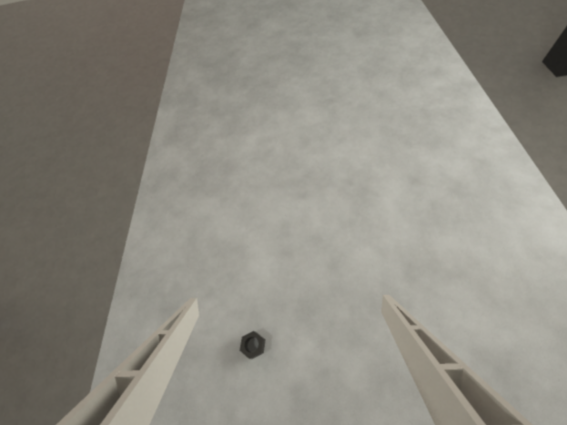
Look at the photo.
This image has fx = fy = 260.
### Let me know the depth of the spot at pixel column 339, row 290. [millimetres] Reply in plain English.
In this image, the depth of the spot at pixel column 339, row 290 is roughly 325 millimetres.

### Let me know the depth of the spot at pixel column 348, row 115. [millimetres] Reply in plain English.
In this image, the depth of the spot at pixel column 348, row 115 is roughly 481 millimetres.

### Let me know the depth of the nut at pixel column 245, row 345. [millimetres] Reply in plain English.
In this image, the depth of the nut at pixel column 245, row 345 is roughly 302 millimetres.

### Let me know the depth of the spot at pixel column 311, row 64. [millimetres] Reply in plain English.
In this image, the depth of the spot at pixel column 311, row 64 is roughly 575 millimetres.

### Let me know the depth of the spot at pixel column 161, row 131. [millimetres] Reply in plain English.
In this image, the depth of the spot at pixel column 161, row 131 is roughly 537 millimetres.

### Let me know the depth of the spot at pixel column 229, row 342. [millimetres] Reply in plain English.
In this image, the depth of the spot at pixel column 229, row 342 is roughly 315 millimetres.

